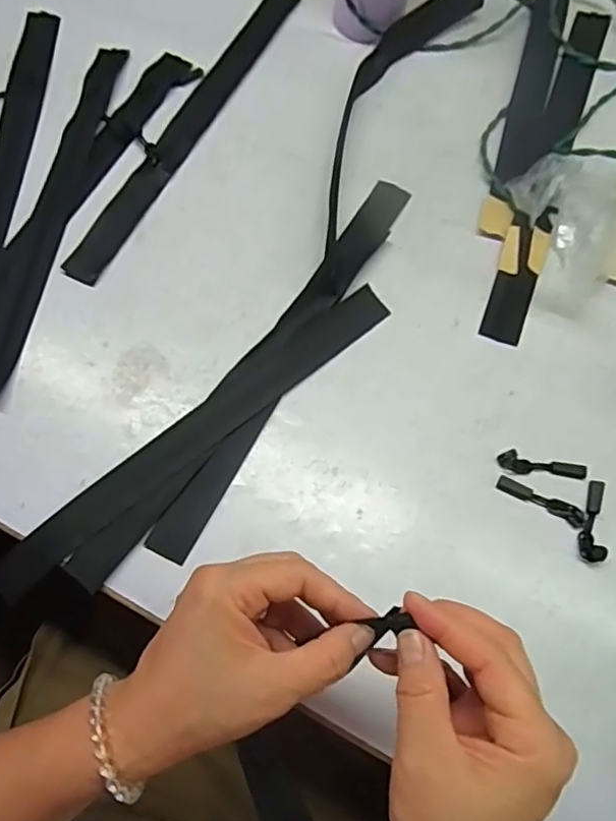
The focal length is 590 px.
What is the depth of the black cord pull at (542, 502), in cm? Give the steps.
Edge pixels: (498, 478), (584, 522)
Actual size ≈ 6.8 cm
Size in pixels = √((584 - 498)² + (522 - 478)²) = 97 px
Distance from the camera = focal length × actual size / size in pixels = 590 × 6.8 / 97 = 41.4 cm
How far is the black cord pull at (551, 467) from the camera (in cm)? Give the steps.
Edge pixels: (496, 458), (586, 478)
Actual size ≈ 6.6 cm
Size in pixels = √((586 - 496)² + (478 - 458)²) = 92 px
Distance from the camera = focal length × actual size / size in pixels = 590 × 6.6 / 92 = 42.3 cm
